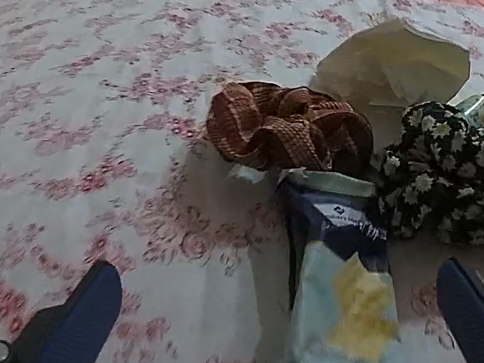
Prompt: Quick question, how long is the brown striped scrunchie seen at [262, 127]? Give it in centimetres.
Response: Looks like 9.0 cm.

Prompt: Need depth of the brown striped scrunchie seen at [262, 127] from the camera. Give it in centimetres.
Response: Close to 21.1 cm.

